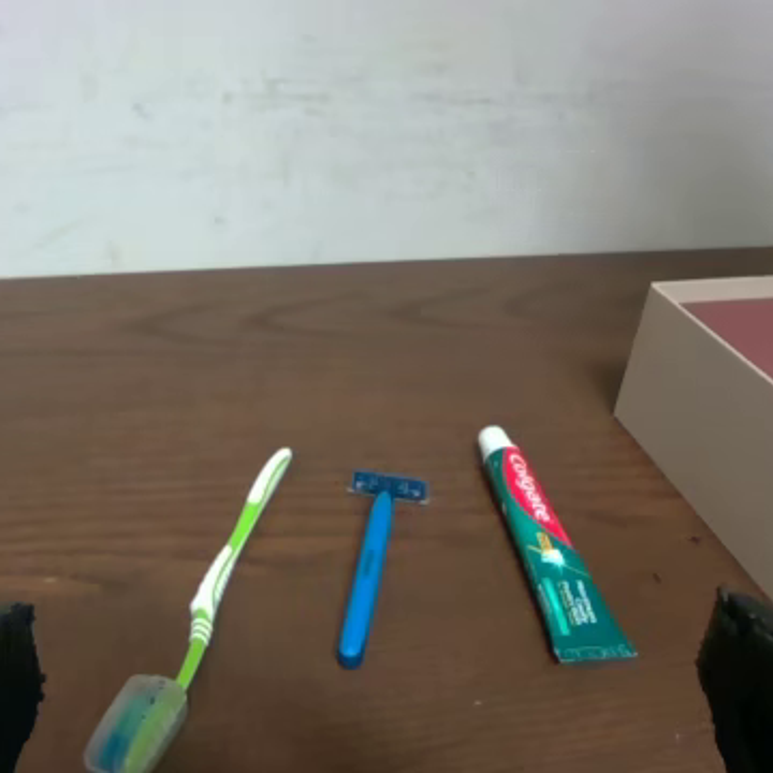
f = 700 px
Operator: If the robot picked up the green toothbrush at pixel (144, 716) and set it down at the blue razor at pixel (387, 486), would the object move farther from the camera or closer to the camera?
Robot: farther
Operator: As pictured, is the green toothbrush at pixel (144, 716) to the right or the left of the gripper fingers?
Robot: left
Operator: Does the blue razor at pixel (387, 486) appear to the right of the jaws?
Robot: yes
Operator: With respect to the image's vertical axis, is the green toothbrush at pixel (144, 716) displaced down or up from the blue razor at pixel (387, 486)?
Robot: down
